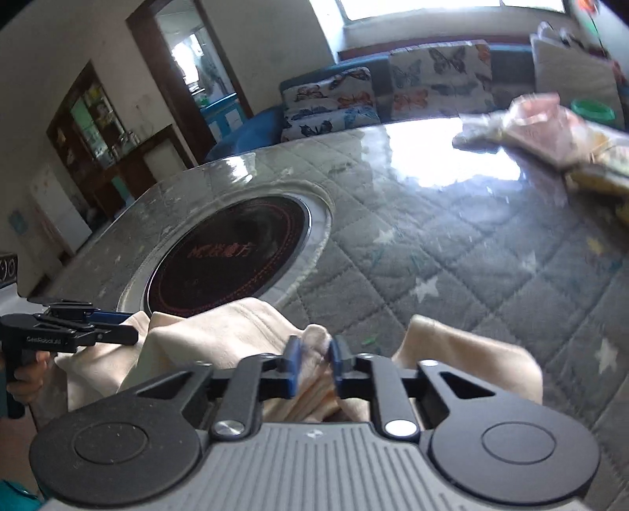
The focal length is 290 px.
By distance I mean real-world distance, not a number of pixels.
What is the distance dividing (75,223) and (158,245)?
4.509 meters

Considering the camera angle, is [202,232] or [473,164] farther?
[202,232]

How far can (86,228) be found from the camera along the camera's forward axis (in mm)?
3512

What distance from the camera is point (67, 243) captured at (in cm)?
321.9

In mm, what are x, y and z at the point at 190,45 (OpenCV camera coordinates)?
(-1773, -3257, 2949)

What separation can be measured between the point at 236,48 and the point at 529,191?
227.7 centimetres

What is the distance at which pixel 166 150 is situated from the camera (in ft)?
8.427

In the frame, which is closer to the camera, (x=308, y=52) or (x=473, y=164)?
(x=473, y=164)

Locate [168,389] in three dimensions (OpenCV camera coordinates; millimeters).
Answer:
(-42, 34, 72)

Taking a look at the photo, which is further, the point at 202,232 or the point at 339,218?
the point at 202,232

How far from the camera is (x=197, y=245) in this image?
1.249 ft

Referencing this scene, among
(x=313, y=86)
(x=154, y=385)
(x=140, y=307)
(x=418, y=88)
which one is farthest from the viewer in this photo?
(x=313, y=86)

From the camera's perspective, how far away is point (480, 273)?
0.187 metres

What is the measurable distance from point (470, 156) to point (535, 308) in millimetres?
237

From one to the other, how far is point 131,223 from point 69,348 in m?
0.519

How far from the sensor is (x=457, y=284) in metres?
0.188

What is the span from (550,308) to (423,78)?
5.382ft

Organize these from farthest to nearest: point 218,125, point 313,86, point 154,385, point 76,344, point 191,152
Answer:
point 218,125, point 191,152, point 313,86, point 76,344, point 154,385

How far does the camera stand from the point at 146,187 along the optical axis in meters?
2.739

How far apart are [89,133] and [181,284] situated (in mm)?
5083

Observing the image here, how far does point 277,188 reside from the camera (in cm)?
41.3

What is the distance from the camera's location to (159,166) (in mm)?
2754

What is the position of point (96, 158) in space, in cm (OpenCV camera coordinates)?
(-352.7, -184.5, 348.9)
